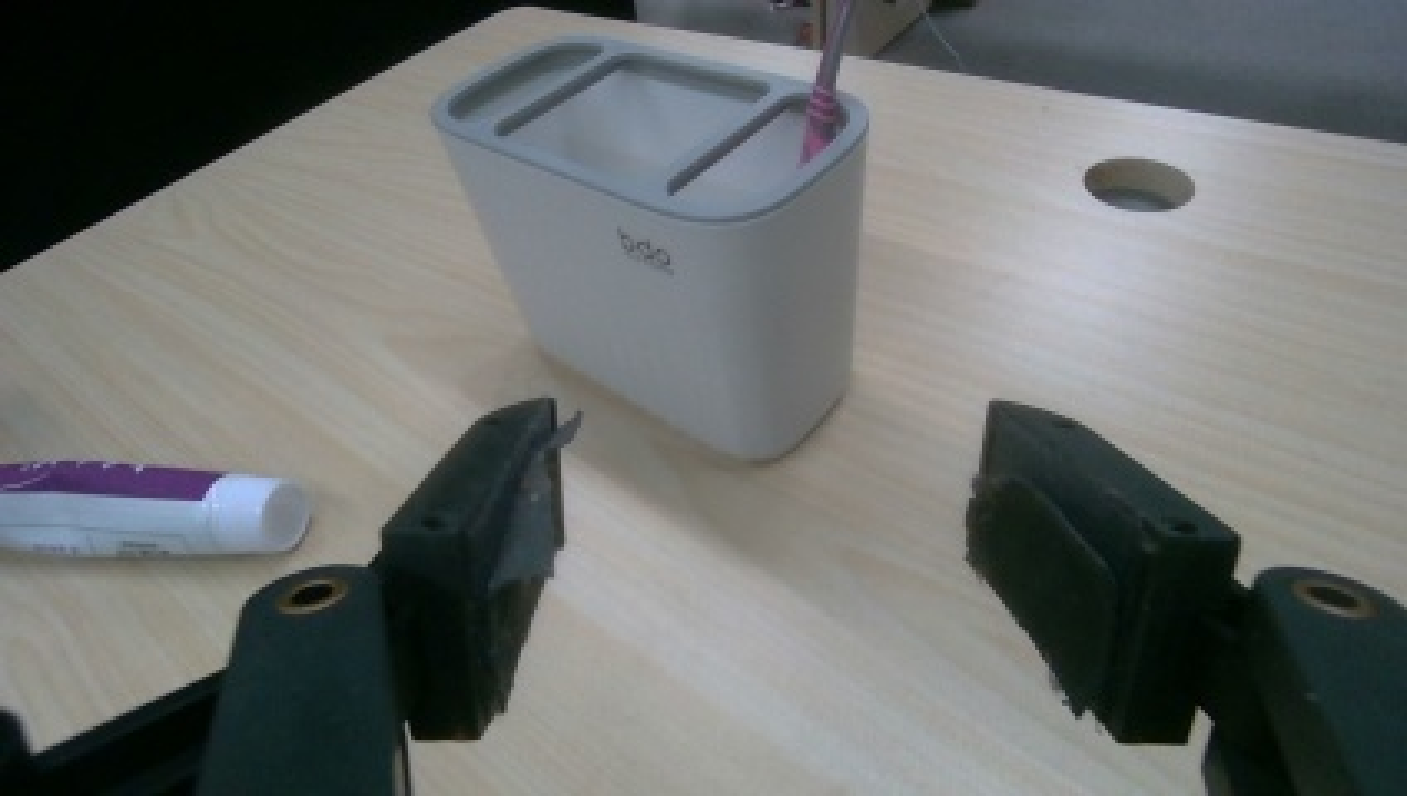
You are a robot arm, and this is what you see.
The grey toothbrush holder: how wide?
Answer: Measured across, the grey toothbrush holder comes to 5.5 inches.
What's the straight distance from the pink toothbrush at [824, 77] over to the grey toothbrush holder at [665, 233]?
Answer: Going straight from the pink toothbrush to the grey toothbrush holder covers 2.9 inches.
